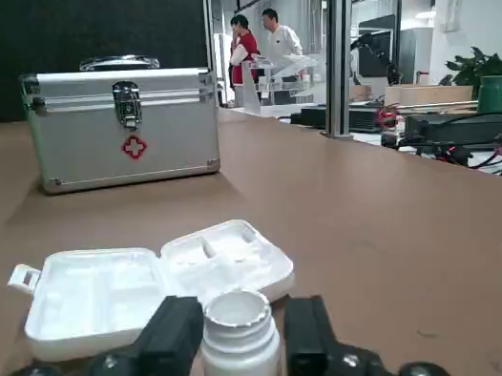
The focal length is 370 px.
Compute the depth of the white medicine bottle @ x=240, y=347 in camera coordinates.
A: 13.4 cm
B: 7.6 cm
Answer: A: 13.4 cm
Determine the length of the silver first-aid case @ x=116, y=126.
A: 13.3 cm
B: 24.3 cm
Answer: B: 24.3 cm
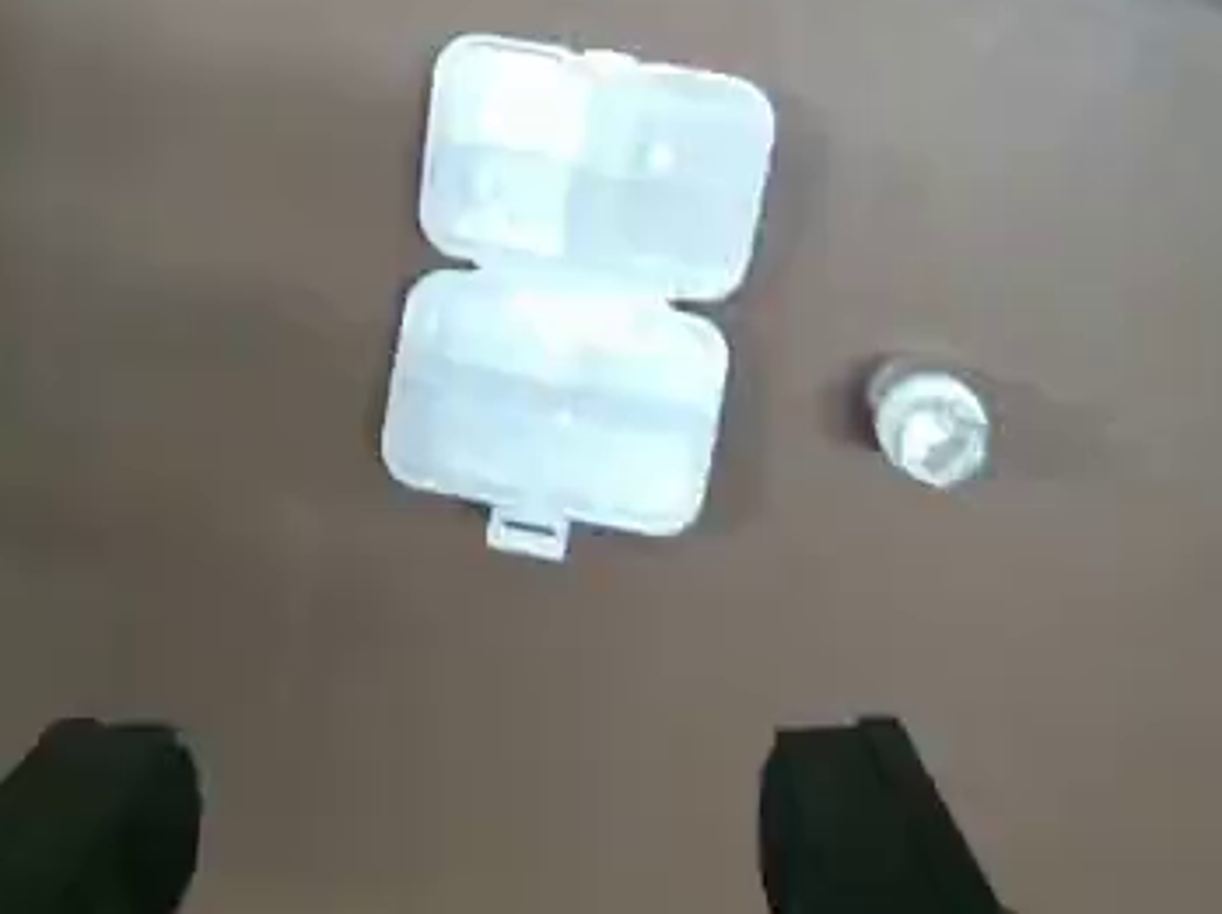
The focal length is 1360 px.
Compute the depth of the white medicine box @ x=593, y=187 in camera coordinates.
A: 44.3 cm
B: 71.1 cm
Answer: A: 44.3 cm
Determine the length of the white medicine box @ x=593, y=187.
A: 71.2 cm
B: 16.4 cm
C: 34.2 cm
D: 148.1 cm
Answer: B: 16.4 cm
